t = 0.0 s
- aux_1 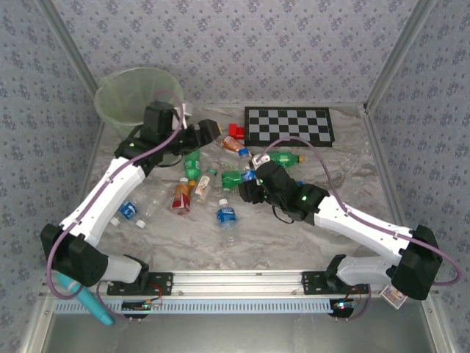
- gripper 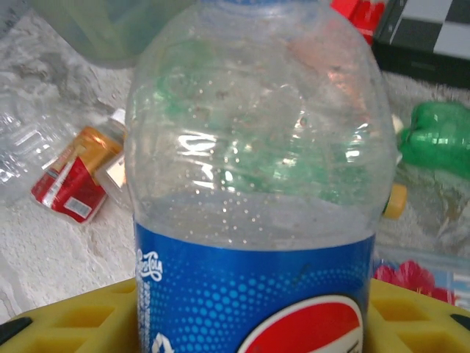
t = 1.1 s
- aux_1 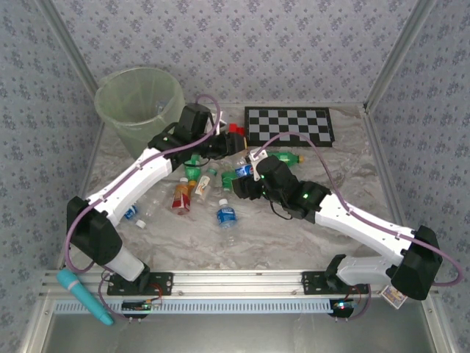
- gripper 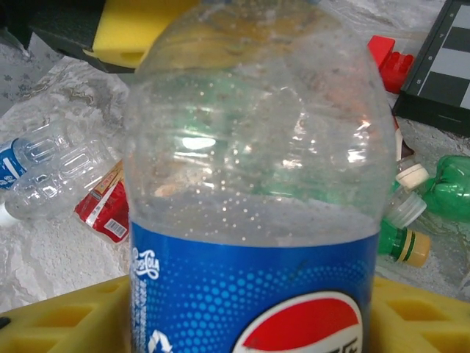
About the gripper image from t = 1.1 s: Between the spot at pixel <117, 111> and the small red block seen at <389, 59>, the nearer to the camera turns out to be the small red block seen at <389, 59>.
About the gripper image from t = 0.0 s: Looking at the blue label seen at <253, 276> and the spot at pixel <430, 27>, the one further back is the spot at pixel <430, 27>.
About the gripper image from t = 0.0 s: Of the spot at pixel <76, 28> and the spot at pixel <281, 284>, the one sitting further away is the spot at pixel <76, 28>.
